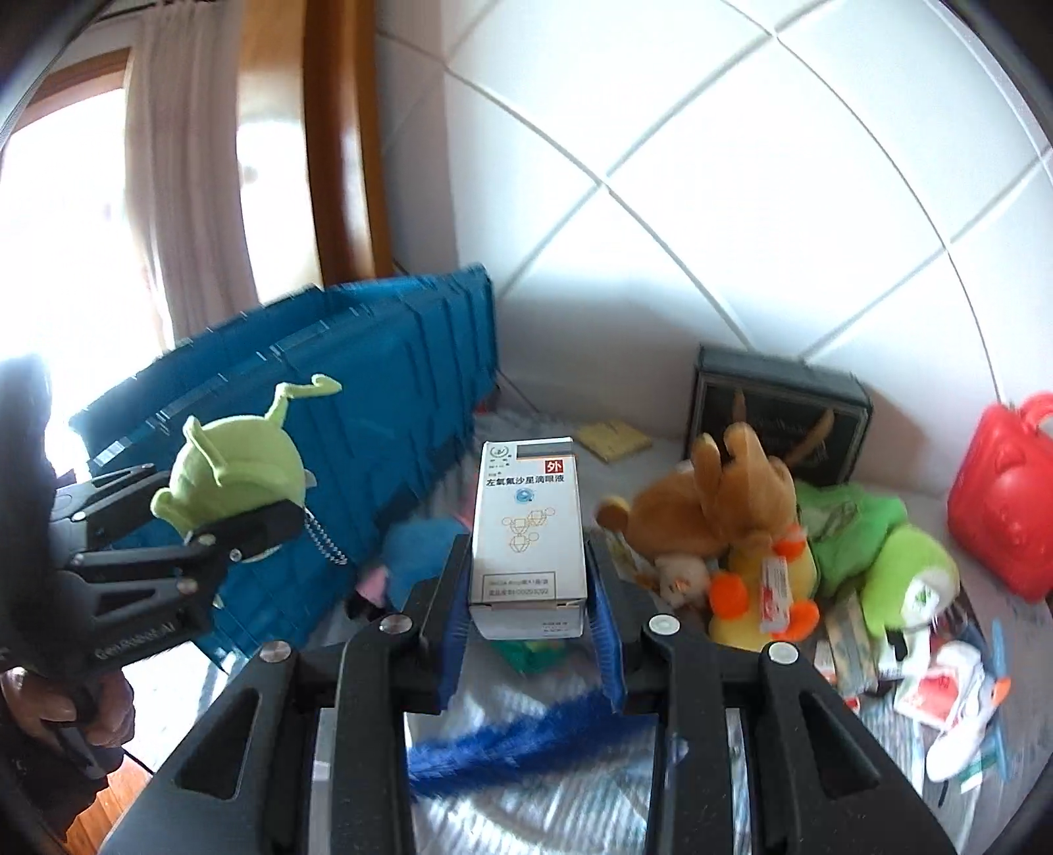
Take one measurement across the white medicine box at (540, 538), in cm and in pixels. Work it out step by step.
Physical size ~ 3.1 cm
Opposite edges: (472, 542), (582, 537)
Size in the image = sqrt((582 - 472)**2 + (542 - 537)**2) = 110 px
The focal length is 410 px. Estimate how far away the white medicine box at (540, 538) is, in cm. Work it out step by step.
Distance from the camera = focal length * physical size / size in the image = 410 * 3.1 / 110 = 11.6 cm
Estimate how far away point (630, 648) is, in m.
0.07
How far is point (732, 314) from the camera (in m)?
0.56
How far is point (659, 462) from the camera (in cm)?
63.9
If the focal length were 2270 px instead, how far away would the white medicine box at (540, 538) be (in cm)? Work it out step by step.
Distance from the camera = focal length * physical size / size in the image = 2270 * 3.1 / 110 = 64.0 cm
